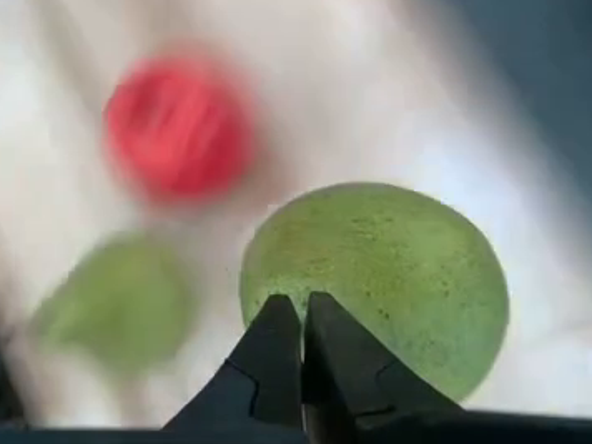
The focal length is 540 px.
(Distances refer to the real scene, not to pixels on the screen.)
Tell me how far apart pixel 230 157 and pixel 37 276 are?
0.18 metres

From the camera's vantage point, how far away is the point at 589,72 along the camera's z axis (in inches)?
11.59

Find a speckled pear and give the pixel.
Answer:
(378,281)

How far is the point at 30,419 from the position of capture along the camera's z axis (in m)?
0.33

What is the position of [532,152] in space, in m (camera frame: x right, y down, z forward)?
(0.122, -0.036, 0.297)

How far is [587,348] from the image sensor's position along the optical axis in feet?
0.93

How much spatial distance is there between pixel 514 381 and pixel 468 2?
0.20 m

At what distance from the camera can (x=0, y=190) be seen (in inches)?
14.50

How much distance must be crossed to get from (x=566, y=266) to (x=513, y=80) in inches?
3.98

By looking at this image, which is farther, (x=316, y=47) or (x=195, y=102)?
(x=316, y=47)

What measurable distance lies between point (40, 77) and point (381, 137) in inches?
9.63

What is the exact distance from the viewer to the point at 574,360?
283 millimetres

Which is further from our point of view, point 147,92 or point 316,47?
point 316,47

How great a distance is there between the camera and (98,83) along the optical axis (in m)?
0.36

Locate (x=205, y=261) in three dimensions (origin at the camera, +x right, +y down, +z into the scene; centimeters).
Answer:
(-5.6, 2.5, 32.9)

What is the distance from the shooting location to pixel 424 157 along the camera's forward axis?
1.011 ft

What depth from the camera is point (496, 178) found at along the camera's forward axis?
11.78 inches

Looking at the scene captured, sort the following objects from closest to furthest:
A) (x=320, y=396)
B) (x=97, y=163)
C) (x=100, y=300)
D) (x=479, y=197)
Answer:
(x=320, y=396)
(x=100, y=300)
(x=479, y=197)
(x=97, y=163)
